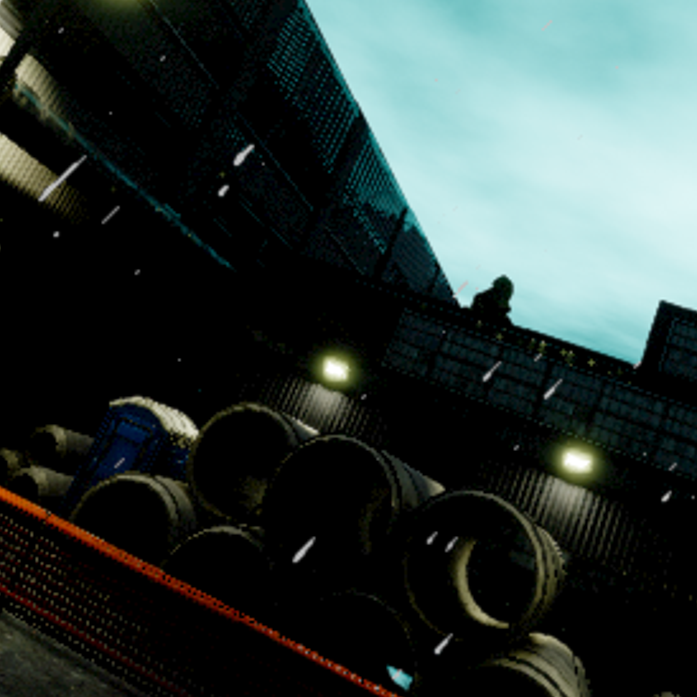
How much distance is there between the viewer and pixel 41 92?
16.5 m

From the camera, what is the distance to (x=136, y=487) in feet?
48.2

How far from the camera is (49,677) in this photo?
9811mm

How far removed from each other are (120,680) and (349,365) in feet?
34.5

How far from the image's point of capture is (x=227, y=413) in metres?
14.5

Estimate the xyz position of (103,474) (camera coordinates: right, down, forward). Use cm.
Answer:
(-473, 229, 1699)

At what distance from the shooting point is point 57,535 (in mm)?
11127

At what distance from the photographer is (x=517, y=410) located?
18858 mm

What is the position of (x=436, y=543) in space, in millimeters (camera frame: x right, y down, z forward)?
(1448, 2912, 13288)

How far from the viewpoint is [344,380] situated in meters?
20.1

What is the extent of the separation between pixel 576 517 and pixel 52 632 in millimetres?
10984

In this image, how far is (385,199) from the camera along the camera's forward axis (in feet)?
113

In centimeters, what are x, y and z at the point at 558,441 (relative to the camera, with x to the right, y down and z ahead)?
(473, 191, 1823)

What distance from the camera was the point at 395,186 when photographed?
34.8 meters

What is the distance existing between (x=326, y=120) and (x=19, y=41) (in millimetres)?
15237
